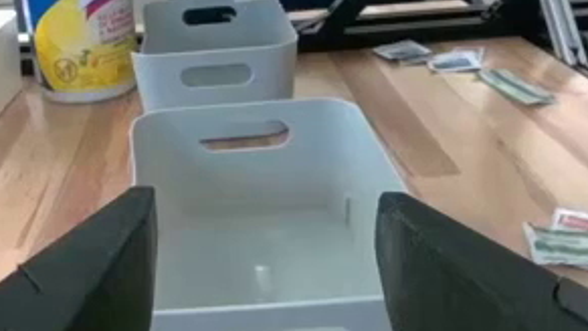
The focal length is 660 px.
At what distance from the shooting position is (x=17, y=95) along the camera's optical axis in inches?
27.50

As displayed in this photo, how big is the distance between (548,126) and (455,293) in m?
0.54

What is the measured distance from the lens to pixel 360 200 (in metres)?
0.40

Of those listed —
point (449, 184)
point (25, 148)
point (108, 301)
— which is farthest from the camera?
point (25, 148)

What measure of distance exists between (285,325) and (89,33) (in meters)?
0.50

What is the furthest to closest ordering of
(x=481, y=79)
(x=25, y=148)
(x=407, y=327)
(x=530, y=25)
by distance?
(x=530, y=25)
(x=481, y=79)
(x=25, y=148)
(x=407, y=327)

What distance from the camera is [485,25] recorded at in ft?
2.69

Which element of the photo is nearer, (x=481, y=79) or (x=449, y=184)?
(x=449, y=184)

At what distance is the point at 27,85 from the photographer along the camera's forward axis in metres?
0.73

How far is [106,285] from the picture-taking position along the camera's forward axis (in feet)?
0.24

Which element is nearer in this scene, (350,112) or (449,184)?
(350,112)

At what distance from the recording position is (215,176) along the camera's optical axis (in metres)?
0.44

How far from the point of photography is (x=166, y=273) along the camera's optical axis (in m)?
0.41

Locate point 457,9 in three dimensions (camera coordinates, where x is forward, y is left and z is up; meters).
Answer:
(0.859, -0.209, 0.203)

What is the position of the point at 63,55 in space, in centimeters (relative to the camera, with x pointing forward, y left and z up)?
(66.2, 24.3, 11.6)

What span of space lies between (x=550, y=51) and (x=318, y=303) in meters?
0.61

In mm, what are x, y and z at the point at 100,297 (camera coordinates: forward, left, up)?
(70, 21, -14)

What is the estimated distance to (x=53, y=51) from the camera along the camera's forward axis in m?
0.66

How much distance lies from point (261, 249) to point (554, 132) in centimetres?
29.0

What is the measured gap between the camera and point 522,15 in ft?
2.66

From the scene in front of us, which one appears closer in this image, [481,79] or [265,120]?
[265,120]

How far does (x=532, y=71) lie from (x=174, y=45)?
1.237 ft

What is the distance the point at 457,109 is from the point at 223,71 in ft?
0.71
